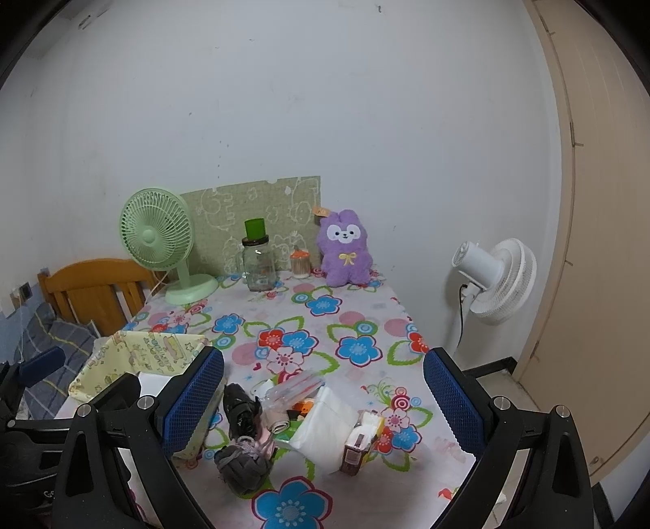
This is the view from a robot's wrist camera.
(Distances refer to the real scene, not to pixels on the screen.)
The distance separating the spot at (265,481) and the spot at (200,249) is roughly 71.3 cm.
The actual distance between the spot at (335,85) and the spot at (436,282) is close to 74.4 cm.
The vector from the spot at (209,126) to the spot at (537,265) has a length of 140.6 cm.
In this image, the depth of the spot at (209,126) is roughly 59.2 cm.
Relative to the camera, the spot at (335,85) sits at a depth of 57.1 cm.
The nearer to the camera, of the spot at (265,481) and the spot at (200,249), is the spot at (265,481).
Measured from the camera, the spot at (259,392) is 32.5 cm away.
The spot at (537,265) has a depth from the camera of 83.5 cm.
